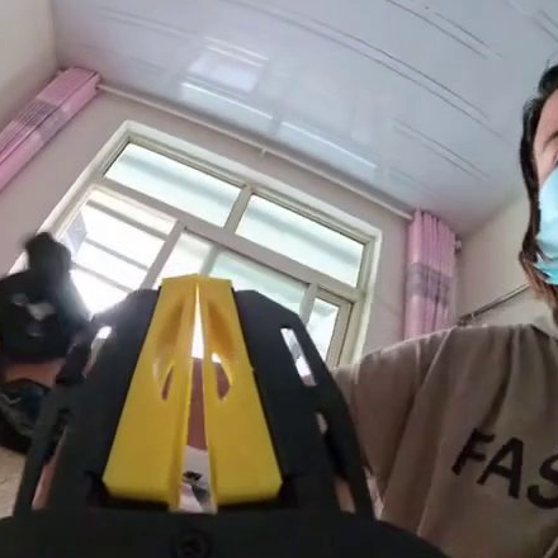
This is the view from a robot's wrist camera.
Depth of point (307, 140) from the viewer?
2.80 meters
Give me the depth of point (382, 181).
2.97 meters
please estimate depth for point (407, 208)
3.15 meters
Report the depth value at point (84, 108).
2.47 meters
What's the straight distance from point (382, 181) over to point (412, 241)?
0.56 meters
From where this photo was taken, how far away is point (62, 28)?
2.11 meters
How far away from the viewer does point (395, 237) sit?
3.02 meters
